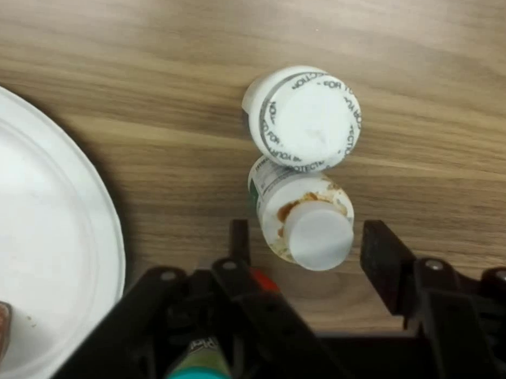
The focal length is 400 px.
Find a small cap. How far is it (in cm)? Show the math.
Location: (317, 235)
Edge pixels: (283, 236), (353, 236)
Apparent span = 353 − 283 = 70 px
Physical span ≈ 2.8 cm
Depth = focal length × physical span / apparent span = 400 × 2.8 / 70 = 16.0 cm
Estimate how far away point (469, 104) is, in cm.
24.3
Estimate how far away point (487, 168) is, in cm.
25.4
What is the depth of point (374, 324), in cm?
28.1
